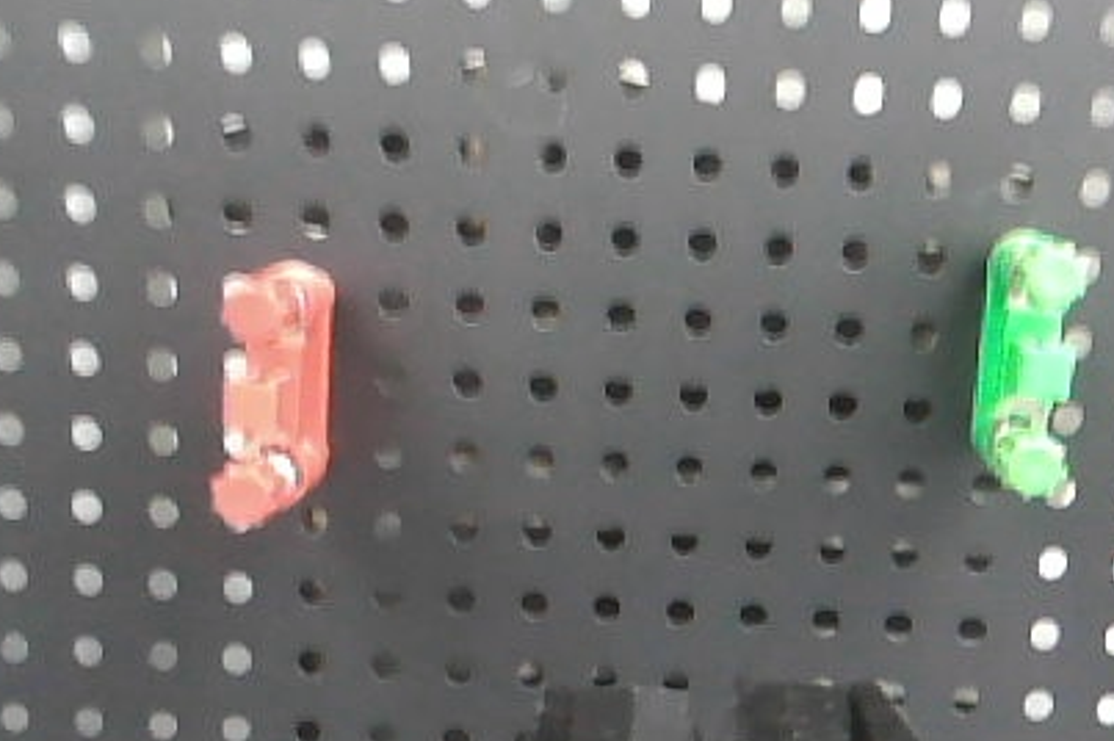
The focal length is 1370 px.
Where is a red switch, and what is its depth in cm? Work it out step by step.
Pixel: (277, 305)
Edges: (269, 517), (279, 262)
Size in pixels = √((279 − 269)² + (517 − 262)²) = 255 px
Real size ≈ 5.2 cm
Depth = focal length × real size / size in pixels = 1370 × 5.2 / 255 = 27.9 cm
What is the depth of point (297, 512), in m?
0.301
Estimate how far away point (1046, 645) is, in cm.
30.8
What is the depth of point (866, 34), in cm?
28.6
